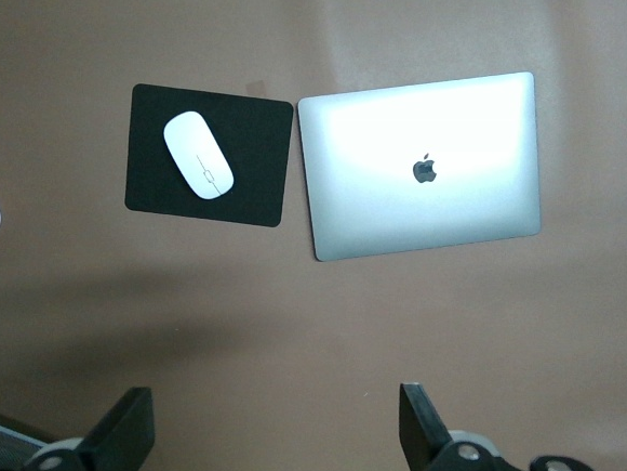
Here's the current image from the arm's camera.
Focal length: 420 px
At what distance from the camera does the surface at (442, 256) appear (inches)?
The surface at (442, 256) sits about 22.4 in away.
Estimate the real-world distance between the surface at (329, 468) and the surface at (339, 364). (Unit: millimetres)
I'd say 161 mm.
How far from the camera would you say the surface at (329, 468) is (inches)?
Close to 23.8 in.
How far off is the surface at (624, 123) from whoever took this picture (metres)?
0.553 m or so.
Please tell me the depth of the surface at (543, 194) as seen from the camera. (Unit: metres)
Around 0.562 m.
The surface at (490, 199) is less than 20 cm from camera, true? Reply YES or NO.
NO
